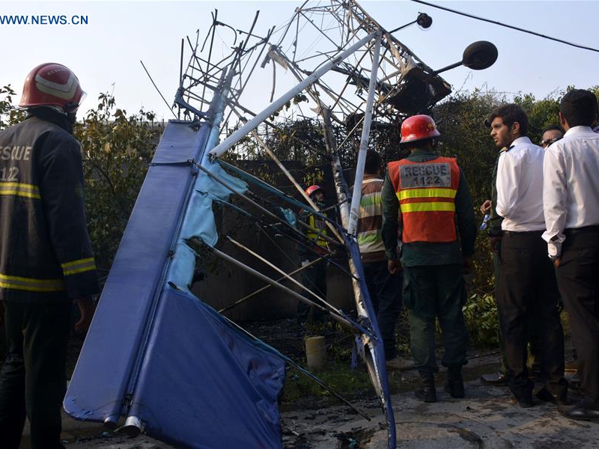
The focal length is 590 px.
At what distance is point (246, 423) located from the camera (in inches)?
96.7

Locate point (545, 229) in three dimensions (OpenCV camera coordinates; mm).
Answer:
(1683, 33, 4035)

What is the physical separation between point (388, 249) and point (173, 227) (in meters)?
2.28

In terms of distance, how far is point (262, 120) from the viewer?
12.0 feet

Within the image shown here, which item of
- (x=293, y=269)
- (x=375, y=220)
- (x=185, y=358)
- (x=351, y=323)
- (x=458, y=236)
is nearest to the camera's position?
(x=185, y=358)

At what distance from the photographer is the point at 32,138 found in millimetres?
2934

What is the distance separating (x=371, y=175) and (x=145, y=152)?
2.29 metres

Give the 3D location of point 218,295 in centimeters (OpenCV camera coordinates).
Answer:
(-103, 91, 757)

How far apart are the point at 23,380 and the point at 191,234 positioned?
1.13 metres

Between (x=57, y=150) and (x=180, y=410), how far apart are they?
1.43 meters

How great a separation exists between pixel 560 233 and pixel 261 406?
7.06 ft

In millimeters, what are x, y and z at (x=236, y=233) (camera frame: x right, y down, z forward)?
(-789, 107, 7416)

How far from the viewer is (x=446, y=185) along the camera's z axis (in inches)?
174

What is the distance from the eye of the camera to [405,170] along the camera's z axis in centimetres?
448

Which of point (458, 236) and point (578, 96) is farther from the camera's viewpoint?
point (458, 236)

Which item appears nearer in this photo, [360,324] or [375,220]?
[360,324]

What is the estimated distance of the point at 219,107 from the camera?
141 inches

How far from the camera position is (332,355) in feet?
19.4

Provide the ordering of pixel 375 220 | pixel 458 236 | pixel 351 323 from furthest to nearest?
pixel 375 220, pixel 458 236, pixel 351 323

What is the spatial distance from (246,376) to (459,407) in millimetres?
2036

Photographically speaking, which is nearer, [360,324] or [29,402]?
[29,402]

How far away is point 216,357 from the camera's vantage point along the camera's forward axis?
255 centimetres

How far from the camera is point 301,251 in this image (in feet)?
25.8
